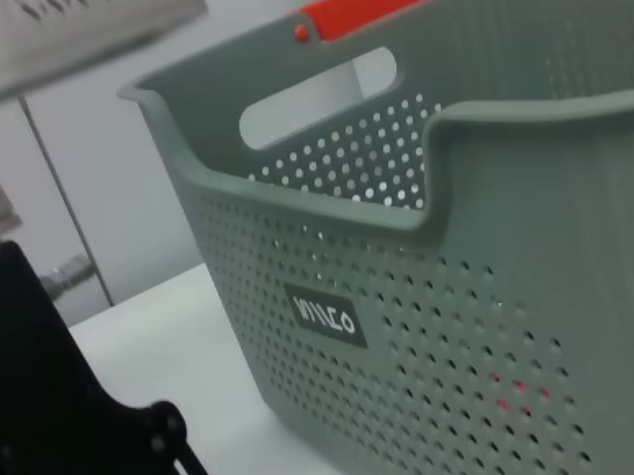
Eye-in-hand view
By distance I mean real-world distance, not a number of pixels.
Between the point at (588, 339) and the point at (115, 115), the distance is 60 cm.
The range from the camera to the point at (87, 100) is 79 cm.
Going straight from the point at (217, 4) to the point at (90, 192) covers 18 cm.
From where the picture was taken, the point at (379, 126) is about 59 cm away.
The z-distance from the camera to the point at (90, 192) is 81 cm.
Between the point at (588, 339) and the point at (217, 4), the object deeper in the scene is the point at (217, 4).
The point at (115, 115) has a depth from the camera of 80 cm.
